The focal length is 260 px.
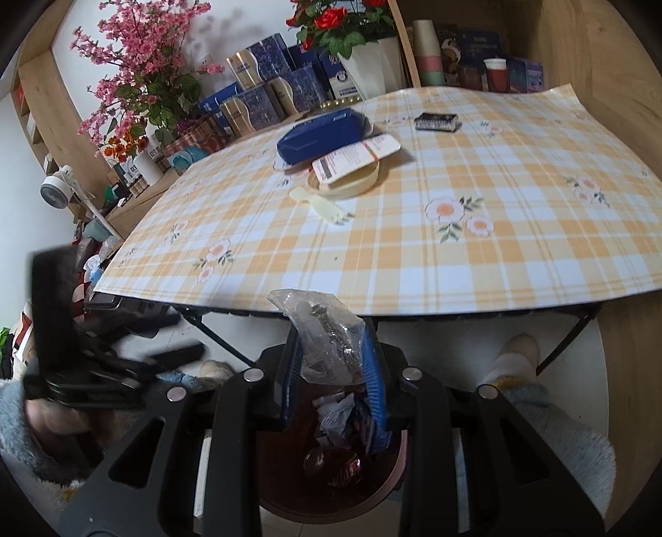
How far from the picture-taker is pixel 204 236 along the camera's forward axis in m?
0.343

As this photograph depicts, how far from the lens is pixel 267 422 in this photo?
64 millimetres

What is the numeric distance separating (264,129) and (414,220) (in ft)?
2.692

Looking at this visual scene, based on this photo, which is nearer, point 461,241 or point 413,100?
point 461,241

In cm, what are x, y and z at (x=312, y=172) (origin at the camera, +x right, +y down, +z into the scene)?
(-2.5, -12.1, 31.6)

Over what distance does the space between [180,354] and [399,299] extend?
16.6 cm

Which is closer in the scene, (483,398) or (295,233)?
(483,398)

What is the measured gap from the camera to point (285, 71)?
2.221 feet

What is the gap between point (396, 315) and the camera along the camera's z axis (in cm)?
17.3

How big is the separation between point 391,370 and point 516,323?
2.273 feet

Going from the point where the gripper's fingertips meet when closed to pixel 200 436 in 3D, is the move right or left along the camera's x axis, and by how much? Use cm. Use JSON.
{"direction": "left", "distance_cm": 4.5}

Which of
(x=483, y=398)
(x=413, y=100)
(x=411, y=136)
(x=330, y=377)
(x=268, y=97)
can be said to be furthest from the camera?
(x=268, y=97)

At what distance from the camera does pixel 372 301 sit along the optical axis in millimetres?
187

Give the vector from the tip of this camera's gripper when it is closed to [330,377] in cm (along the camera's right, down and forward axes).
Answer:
(-0.1, 1.7, -1.6)

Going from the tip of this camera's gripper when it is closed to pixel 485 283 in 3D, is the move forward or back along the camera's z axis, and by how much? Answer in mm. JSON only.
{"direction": "forward", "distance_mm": 33}

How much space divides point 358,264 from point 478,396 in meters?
0.158

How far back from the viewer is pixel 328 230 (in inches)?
10.12

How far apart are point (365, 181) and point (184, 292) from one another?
24.9 centimetres

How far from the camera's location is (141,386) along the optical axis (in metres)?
0.112

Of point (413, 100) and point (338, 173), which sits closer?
point (338, 173)

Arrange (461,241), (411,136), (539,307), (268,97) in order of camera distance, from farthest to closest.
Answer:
(268,97) → (411,136) → (461,241) → (539,307)

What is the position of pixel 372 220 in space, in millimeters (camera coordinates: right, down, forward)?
(41, -44, 245)

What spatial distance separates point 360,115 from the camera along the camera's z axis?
33.0 cm

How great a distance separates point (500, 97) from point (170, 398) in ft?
2.325

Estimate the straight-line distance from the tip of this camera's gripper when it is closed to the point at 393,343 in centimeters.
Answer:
58.7

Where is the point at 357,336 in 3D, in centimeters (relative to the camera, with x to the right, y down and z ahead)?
(1.2, 3.2, 11.1)

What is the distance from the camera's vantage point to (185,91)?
0.849 metres
